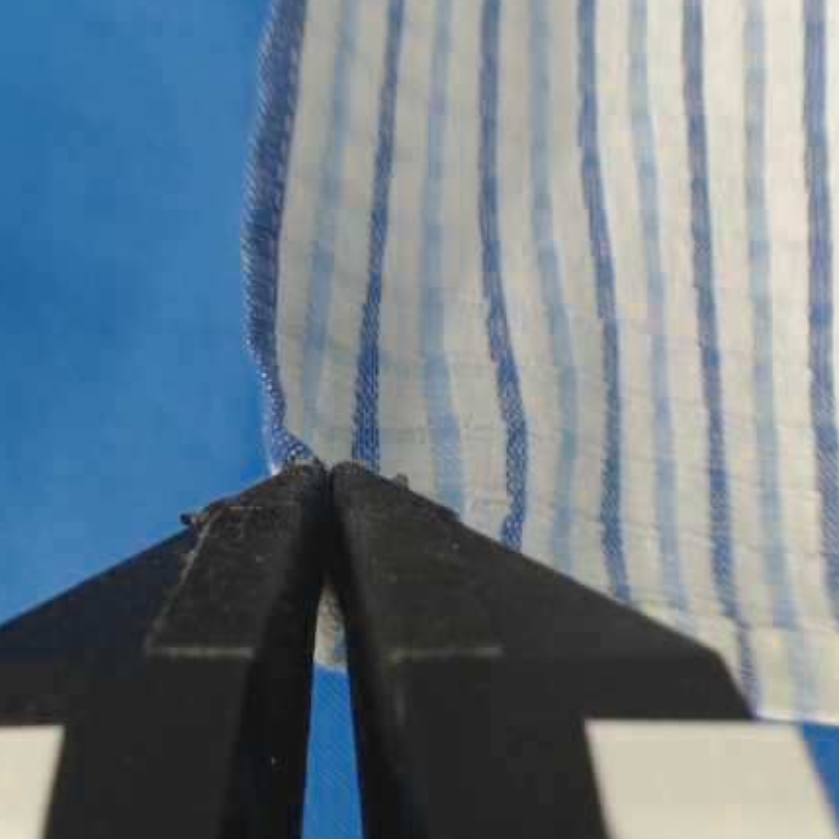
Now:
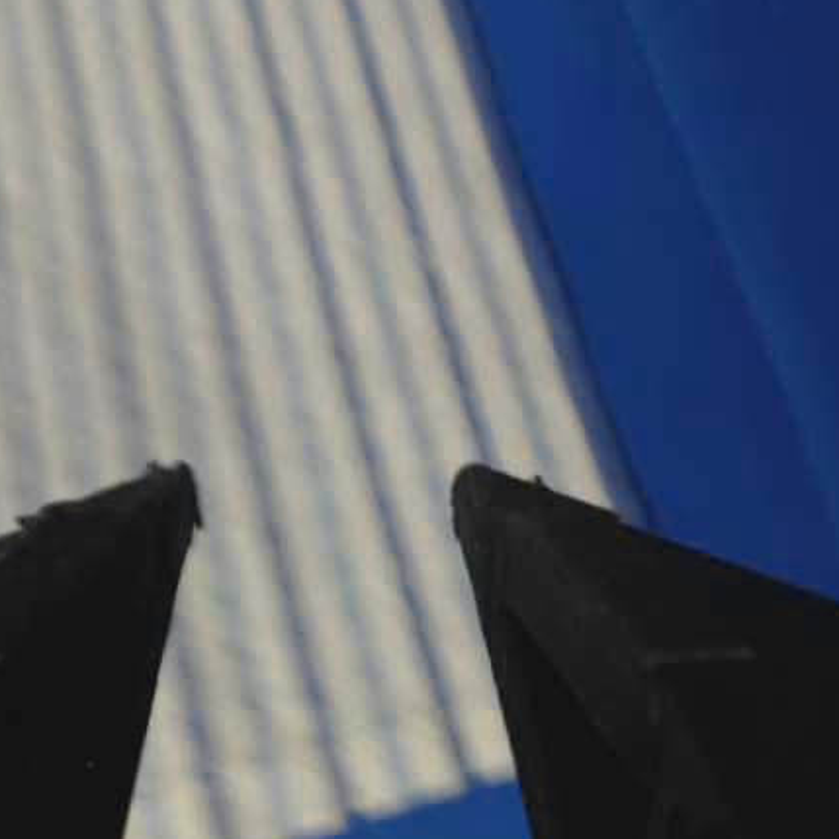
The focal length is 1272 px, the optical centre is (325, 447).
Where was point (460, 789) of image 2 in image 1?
out of view
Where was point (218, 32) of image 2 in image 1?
out of view
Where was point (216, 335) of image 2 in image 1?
out of view
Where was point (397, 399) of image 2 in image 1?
out of view
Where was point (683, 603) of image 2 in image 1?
on the gripper
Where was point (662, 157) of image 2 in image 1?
out of view
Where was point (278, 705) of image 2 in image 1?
out of view
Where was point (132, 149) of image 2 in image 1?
out of view
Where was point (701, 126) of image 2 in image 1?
out of view
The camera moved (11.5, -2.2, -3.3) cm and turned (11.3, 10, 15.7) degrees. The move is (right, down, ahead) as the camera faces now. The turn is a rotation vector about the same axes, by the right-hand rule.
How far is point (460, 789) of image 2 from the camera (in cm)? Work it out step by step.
Same point in image 1: out of view, so can't triangulate
Depth by eye ~ 28.8 cm
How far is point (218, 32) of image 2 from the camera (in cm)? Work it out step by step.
Same point in image 1: out of view, so can't triangulate
Depth by eye ~ 36.3 cm
